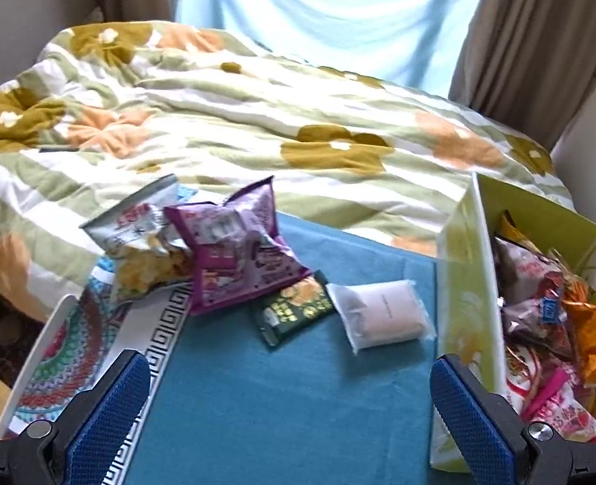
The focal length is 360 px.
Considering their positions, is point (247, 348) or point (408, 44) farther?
point (408, 44)

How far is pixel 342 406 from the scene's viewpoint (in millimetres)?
323

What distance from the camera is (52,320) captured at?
0.29 m

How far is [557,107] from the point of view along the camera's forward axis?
117.5 cm

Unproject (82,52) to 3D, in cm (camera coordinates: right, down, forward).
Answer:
(-70.1, -63.1, 90.4)

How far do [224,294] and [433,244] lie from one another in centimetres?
53.7

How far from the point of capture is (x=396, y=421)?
0.32 metres

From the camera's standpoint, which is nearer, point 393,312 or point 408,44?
point 393,312

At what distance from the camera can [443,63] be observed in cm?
137.1

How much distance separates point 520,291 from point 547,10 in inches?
53.67

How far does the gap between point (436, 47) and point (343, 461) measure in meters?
1.58

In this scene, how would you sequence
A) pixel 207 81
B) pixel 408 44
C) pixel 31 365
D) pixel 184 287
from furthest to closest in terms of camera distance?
pixel 408 44 → pixel 207 81 → pixel 184 287 → pixel 31 365

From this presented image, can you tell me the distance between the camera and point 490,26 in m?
1.03

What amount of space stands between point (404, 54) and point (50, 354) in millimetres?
1604

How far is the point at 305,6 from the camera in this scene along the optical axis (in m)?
1.30

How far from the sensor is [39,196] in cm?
66.8

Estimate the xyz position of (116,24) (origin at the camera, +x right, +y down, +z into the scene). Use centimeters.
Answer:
(-64.4, -79.1, 100.0)

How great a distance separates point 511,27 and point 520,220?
1108mm

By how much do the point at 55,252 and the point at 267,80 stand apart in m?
0.79

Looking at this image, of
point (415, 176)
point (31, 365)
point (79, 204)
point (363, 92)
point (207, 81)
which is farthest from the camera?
point (363, 92)

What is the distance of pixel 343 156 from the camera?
2.801 ft

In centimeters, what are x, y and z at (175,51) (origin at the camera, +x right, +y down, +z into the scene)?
(-41.7, -66.7, 107.2)

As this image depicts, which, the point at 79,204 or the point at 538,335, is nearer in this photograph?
the point at 538,335
